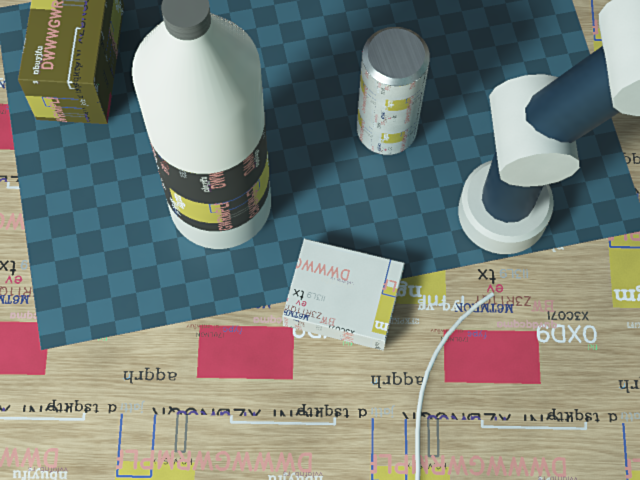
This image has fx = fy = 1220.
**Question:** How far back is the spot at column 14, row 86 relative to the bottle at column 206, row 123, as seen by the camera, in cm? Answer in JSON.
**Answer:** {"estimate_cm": 27.3}

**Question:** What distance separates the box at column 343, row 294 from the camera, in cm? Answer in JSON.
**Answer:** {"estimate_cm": 99.4}

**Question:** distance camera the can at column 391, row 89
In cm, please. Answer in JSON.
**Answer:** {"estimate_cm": 95.4}

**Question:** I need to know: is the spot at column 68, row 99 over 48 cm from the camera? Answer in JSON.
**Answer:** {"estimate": true}

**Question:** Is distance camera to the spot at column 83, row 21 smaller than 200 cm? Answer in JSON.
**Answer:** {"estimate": true}

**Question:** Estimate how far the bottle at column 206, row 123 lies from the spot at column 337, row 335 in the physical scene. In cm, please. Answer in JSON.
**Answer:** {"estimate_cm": 25.4}

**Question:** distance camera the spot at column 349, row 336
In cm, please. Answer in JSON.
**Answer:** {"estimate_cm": 99.2}

